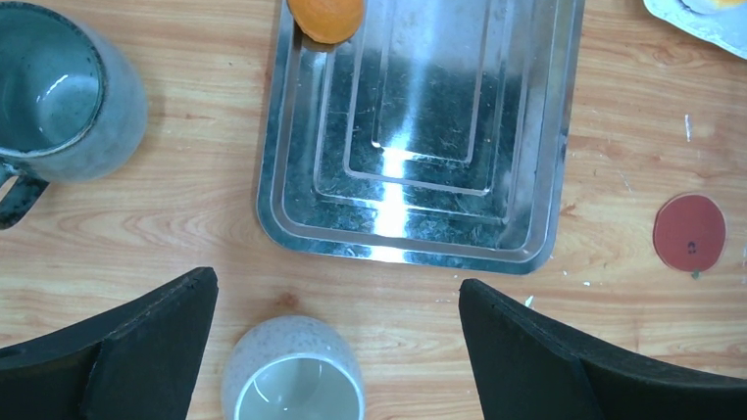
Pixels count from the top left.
Q: If the mug near (38, 86) and the red disc near (690, 226) were lined up directly in front of the lens without changing how far each is from it, which would stay fully visible, the red disc near (690, 226) or the mug near (38, 86)? Format: JSON
A: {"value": "the mug"}
Q: If the red disc near (690, 226) tows the mug near (38, 86) behind it, which way is the pair heading in the image, left or right? Format: JSON
A: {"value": "right"}
Q: If a cursor moved straight across the picture from left to right, would it pass the red disc near (690, 226) before the mug near (38, 86)? Format: JSON
A: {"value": "no"}
Q: Once the picture is rotated 180 degrees, which would have the larger top-origin y pixel value, the mug near (38, 86) or the red disc near (690, 226)? Format: JSON
A: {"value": "the mug"}
